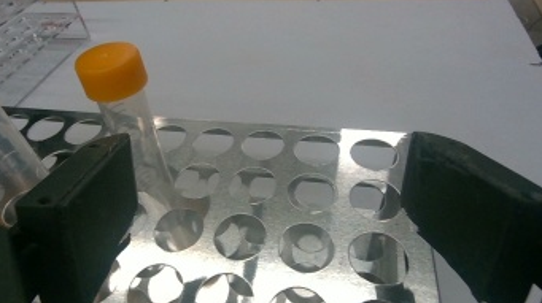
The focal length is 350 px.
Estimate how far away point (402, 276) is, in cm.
10.8
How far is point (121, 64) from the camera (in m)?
0.109
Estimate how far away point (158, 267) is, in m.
0.121
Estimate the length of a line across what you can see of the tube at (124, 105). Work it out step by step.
Real size ~ 6.2 cm
Endpoints: (102, 45), (160, 201)
Apparent size = sqrt((160 - 102)**2 + (201 - 45)**2) = 166 px
